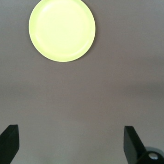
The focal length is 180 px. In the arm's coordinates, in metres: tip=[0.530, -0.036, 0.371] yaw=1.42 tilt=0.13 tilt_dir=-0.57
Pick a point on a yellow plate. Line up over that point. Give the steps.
Yellow plate: at (62, 28)
Spot straight below the gripper: (86, 56)
Gap right in the image: about -0.067 m
Gap up in the image: about 0.082 m
Image right, in the arm's axes = (cos(yaw), sin(yaw)) = (cos(1.42), sin(1.42)) = (0.150, 0.989)
Image up, in the arm's axes = (-sin(yaw), cos(yaw)) = (-0.989, 0.150)
Move = gap right * image right + gap up * image up = -0.067 * (0.150, 0.989) + 0.082 * (-0.989, 0.150) = (-0.091, -0.054) m
Target = tip + move = (0.530, -0.036) + (-0.091, -0.054) = (0.439, -0.090) m
Length of the move = sqrt((-0.091)^2 + (-0.054)^2) = 0.106 m
Lined up already (within 0.02 m)? 0.106 >= 0.02, so no
